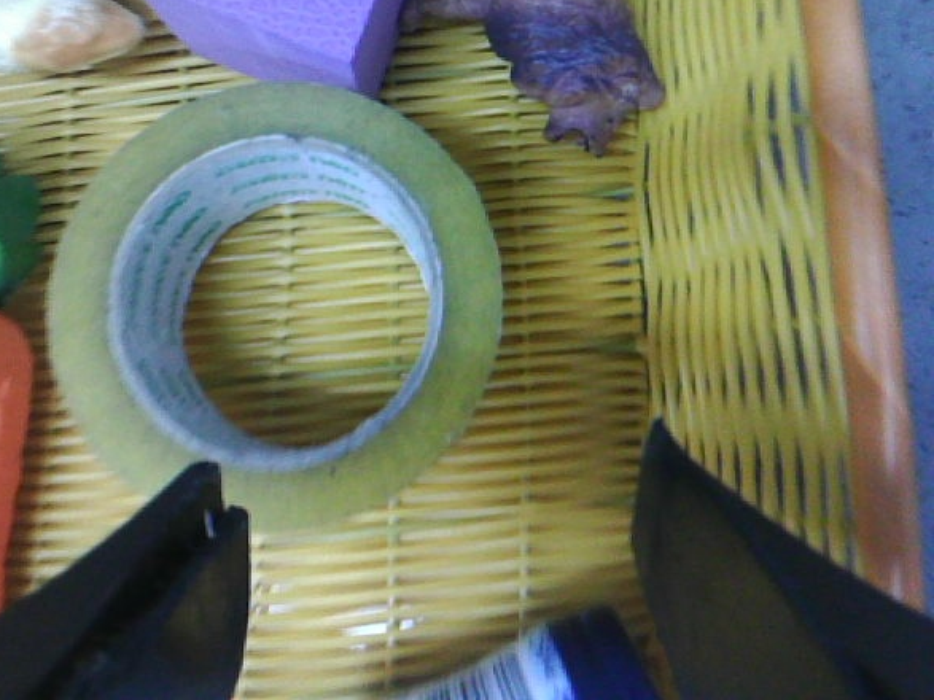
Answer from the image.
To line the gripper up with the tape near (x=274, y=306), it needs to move 0.050 m left.
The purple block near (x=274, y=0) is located 0.136 m from the end effector's fingertips.
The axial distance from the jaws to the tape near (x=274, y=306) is 0.131 m.
